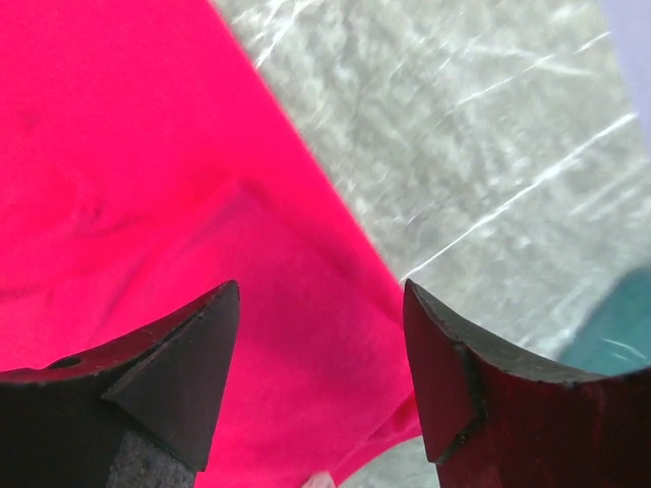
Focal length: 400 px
Relative to the camera, the spot at (580, 222) is deeper than the spot at (90, 44) by 15.9 centimetres.
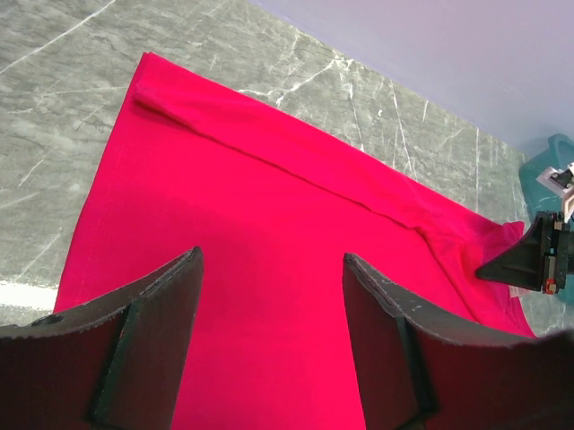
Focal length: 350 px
Relative to the camera, the spot at (270, 311) is deeper than the spot at (474, 406) by 30.5 centimetres.
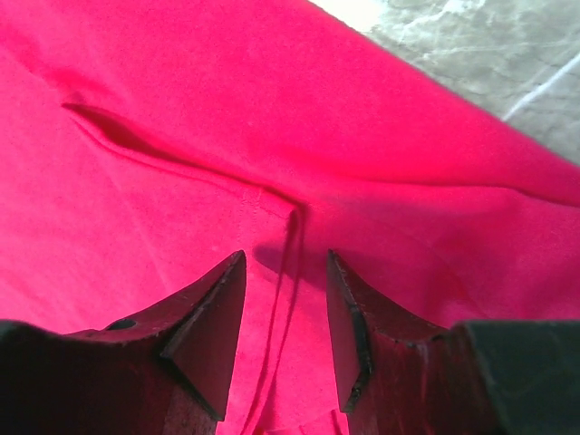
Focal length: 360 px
Relative to the camera, the spot at (368, 268) is deeper than the spot at (399, 156) by 2.1 centimetres.
